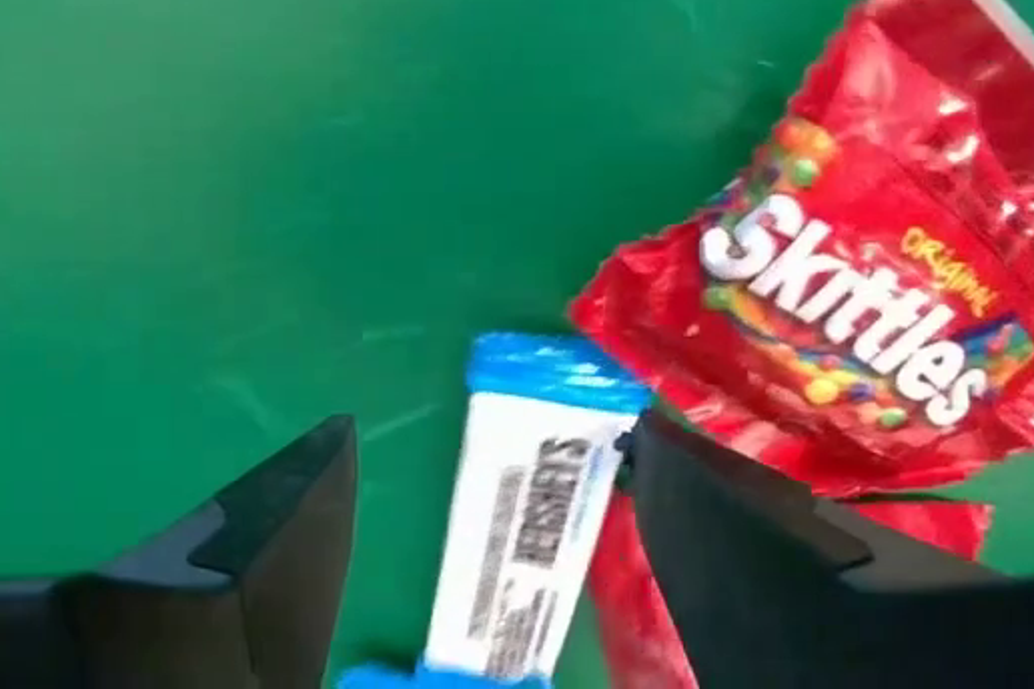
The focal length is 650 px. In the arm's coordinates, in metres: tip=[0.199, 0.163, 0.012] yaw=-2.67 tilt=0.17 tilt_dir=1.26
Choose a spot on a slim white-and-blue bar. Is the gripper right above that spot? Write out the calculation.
Slim white-and-blue bar: pixel (526, 509)
Going straight down, the gripper lands at: (501, 416)
Error right in the image ≈ 0.005 m
Error up in the image ≈ -0.021 m
Image right, in the arm's axes = (cos(yaw), sin(yaw)) = (cos(-2.67), sin(-2.67)) = (-0.891, -0.454)
Image up, in the arm's axes = (-sin(yaw), cos(yaw)) = (0.454, -0.891)
Move = error right × image right + error up × image up = 0.005 × (-0.891, -0.454) + (-0.021) × (0.454, -0.891) = (-0.014, 0.016) m
Goal = tip + move = (0.199, 0.163) + (-0.014, 0.016) = (0.185, 0.179) m
Length of the move = √((-0.014)² + 0.016²) = 0.021 m
Lined up (within 0.02 m)? 0.021 ≥ 0.02, so no
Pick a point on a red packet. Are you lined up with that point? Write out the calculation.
Red packet: pixel (846, 329)
Going straight down, the gripper lands at: (501, 416)
Error right in the image ≈ 0.050 m
Error up in the image ≈ 0.022 m
Image right, in the arm's axes = (cos(yaw), sin(yaw)) = (cos(-2.67), sin(-2.67)) = (-0.891, -0.454)
Image up, in the arm's axes = (-sin(yaw), cos(yaw)) = (0.454, -0.891)
Move = error right × image right + error up × image up = 0.050 × (-0.891, -0.454) + 0.022 × (0.454, -0.891) = (-0.035, -0.042) m
Goal = tip + move = (0.199, 0.163) + (-0.035, -0.042) = (0.164, 0.121) m
Length of the move = √((-0.035)² + (-0.042)²) = 0.055 m
Lined up (within 0.02 m)? 0.055 ≥ 0.02, so no
